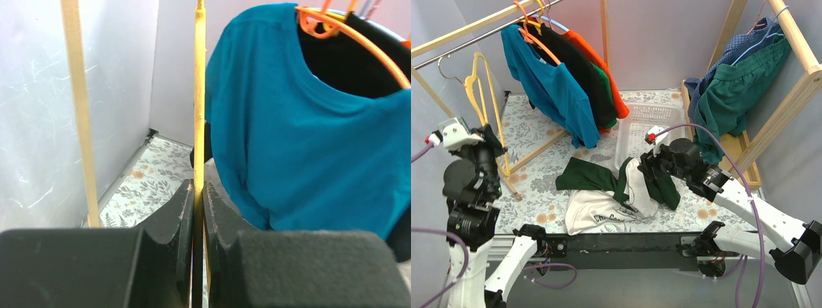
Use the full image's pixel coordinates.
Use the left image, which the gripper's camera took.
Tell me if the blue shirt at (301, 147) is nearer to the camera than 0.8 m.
yes
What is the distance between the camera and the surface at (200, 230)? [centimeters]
11.8 cm
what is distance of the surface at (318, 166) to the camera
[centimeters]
36.3 cm
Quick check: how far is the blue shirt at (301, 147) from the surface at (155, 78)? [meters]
0.557 m
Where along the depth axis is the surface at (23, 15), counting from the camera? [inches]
12.2 in
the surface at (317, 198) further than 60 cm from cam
no
